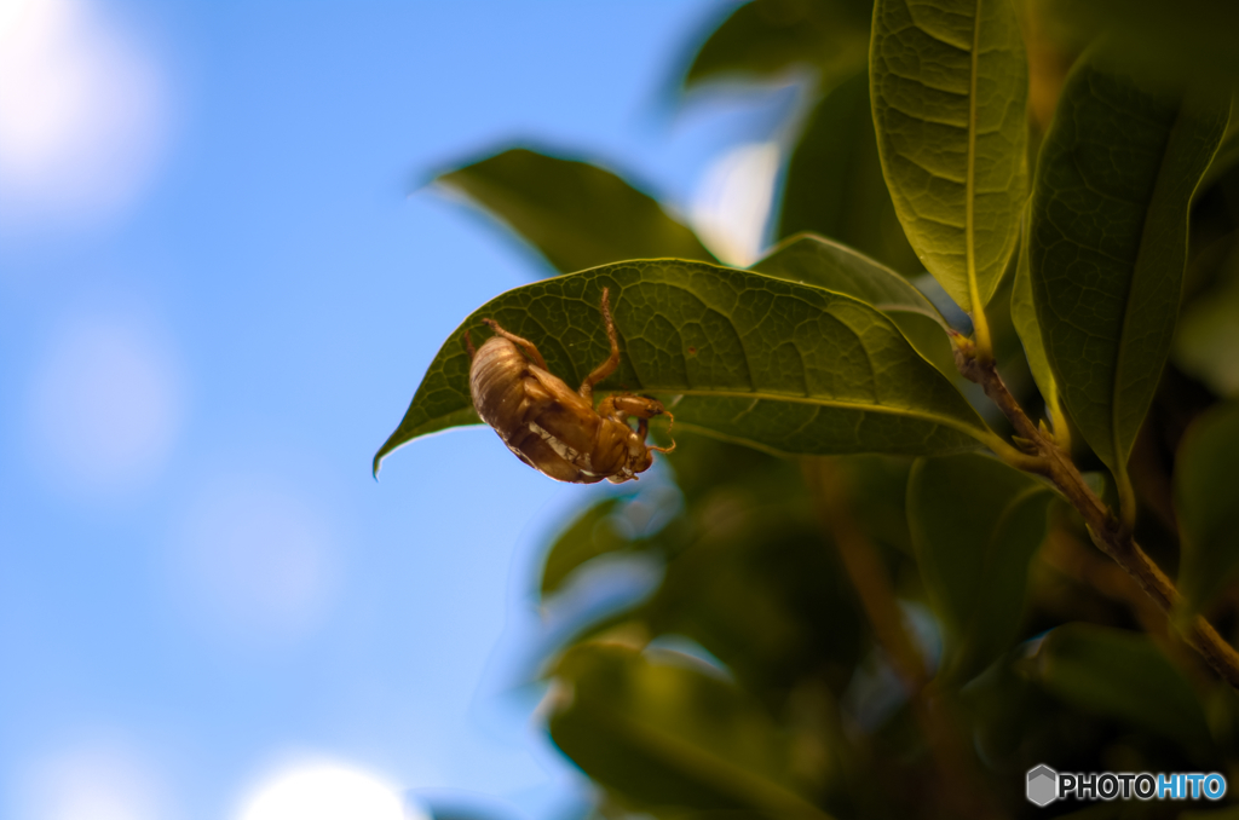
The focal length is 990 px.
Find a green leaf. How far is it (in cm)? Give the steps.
Pixel: (721, 363)
Opposite edges: (454, 334), (979, 417)
Size in the image = √((979 − 454)² + (417 − 334)²) = 532 px
Physical size ≈ 7.8 cm
Depth = focal length × physical size / size in the image = 990 × 7.8 / 532 = 14.5 cm
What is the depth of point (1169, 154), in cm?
13.1
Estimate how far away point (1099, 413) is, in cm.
14.3
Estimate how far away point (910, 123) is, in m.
0.142
